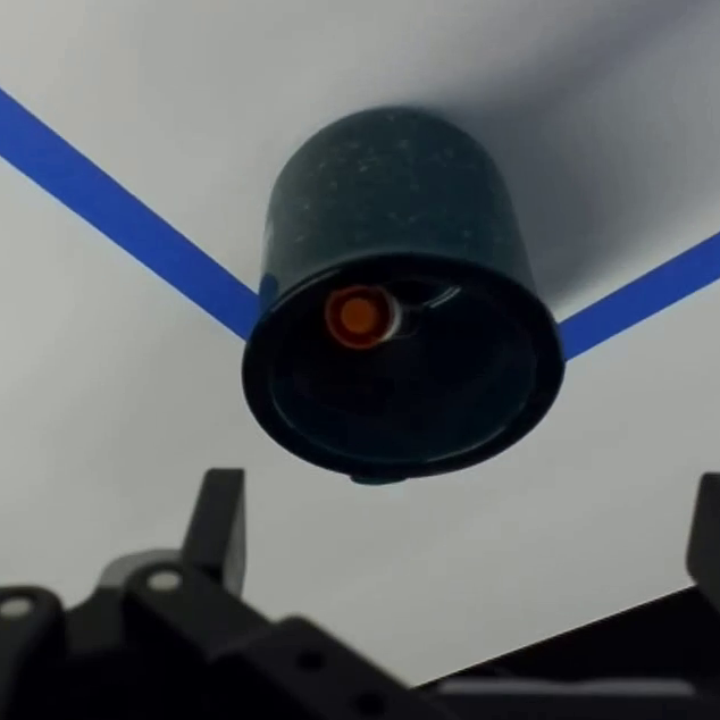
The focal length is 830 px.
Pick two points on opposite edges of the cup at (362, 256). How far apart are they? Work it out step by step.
Actual size ≈ 13.3 cm
Edge pixels: (317, 133), (442, 473)
Size in the image = sqrt((442 - 317)^2 + (473 - 133)^2) = 362 px
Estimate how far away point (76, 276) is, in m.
0.366
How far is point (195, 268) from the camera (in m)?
0.361
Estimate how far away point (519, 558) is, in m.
0.527
